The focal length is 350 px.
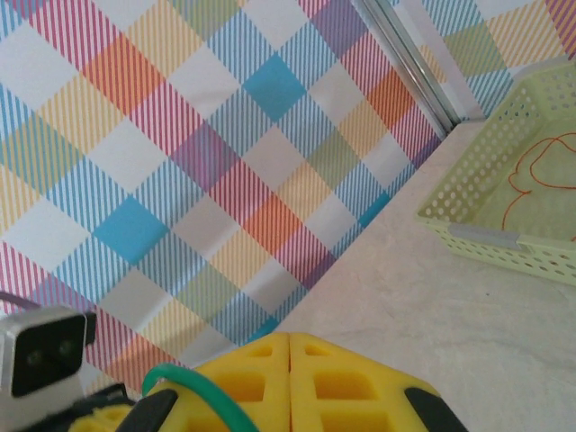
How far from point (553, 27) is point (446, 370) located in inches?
18.61

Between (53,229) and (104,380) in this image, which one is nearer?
(53,229)

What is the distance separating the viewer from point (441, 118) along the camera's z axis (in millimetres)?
747

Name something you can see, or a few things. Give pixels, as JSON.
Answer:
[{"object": "orange wire", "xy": [531, 175]}]

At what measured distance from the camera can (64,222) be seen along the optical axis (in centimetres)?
54.8

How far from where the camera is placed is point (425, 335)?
1.385 ft

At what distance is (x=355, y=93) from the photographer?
26.95 inches

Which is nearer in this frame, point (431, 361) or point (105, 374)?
point (431, 361)

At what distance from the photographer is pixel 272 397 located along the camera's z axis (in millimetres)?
61

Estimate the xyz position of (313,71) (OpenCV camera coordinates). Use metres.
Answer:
(0.055, -0.268, 0.648)

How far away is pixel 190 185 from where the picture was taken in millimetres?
606

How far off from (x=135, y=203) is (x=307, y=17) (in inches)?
17.42

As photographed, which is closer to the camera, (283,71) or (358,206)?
(283,71)

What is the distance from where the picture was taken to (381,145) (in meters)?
0.724

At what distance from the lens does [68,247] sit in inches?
21.89

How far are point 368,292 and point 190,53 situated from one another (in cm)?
47.4

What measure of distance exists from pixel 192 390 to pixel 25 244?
603 mm

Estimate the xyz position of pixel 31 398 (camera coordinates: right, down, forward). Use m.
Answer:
(-0.145, 0.104, 0.202)
